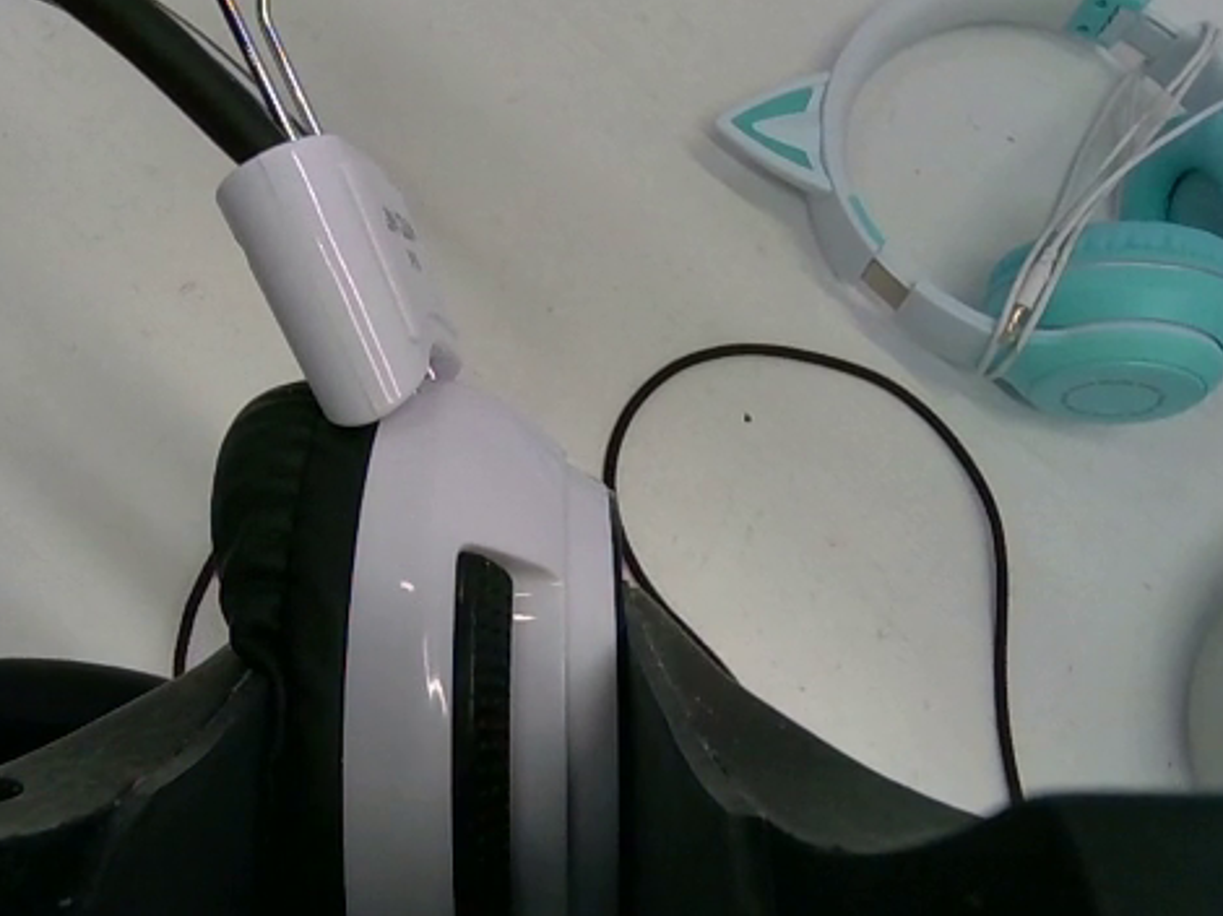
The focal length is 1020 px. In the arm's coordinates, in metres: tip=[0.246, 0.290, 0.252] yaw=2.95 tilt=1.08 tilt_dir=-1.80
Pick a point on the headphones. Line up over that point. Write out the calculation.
Headphones: pixel (1120, 321)
Spot straight below the gripper: (473, 607)
Error right in the picture ≈ 0.224 m
Error up in the picture ≈ 0.113 m
Picture right, in the arm's axes = (cos(yaw), sin(yaw)) = (cos(2.95), sin(2.95)) = (-0.982, 0.190)
Picture up, in the arm's axes = (-sin(yaw), cos(yaw)) = (-0.190, -0.982)
Move = error right × picture right + error up × picture up = 0.224 × (-0.982, 0.190) + 0.113 × (-0.190, -0.982) = (-0.241, -0.068) m
Goal = tip + move = (0.246, 0.290) + (-0.241, -0.068) = (0.005, 0.222) m
Length of the move = √((-0.241)² + (-0.068)²) = 0.250 m
Lined up already (within 0.02 m)? 0.250 ≥ 0.02, so no
